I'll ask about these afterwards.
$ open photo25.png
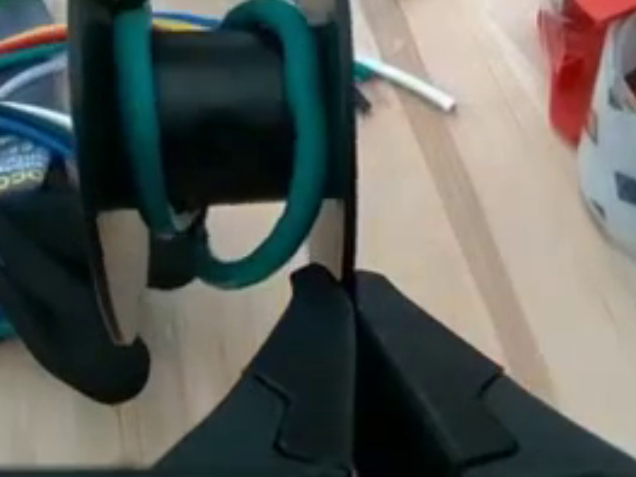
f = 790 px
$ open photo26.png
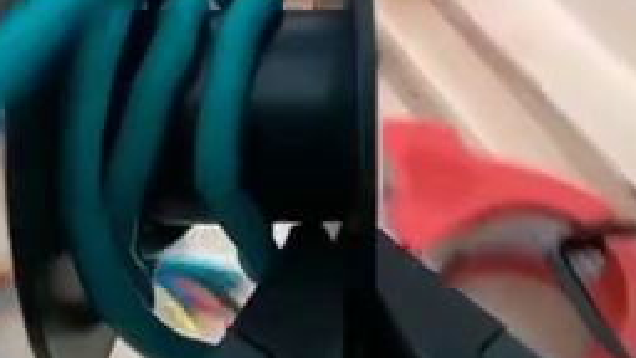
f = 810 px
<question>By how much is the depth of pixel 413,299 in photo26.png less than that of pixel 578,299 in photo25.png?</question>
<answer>16.1 cm</answer>
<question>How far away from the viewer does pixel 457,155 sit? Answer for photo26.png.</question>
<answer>33.4 cm</answer>
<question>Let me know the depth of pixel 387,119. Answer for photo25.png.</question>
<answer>29.3 cm</answer>
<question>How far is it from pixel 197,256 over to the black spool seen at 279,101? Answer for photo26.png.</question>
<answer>28.6 cm</answer>
